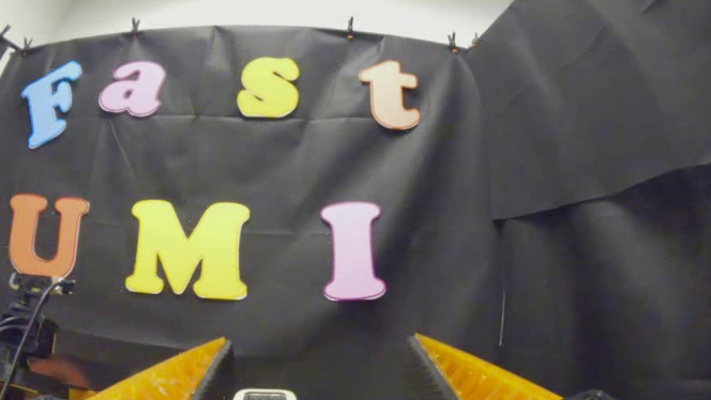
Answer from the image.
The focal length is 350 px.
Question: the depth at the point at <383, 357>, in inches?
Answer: About 36.3 in

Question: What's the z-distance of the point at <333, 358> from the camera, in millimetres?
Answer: About 894 mm

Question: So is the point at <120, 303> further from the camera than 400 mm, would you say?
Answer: Yes

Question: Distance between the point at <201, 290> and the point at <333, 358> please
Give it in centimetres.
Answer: About 44.1 cm

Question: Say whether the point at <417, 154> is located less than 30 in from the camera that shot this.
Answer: No

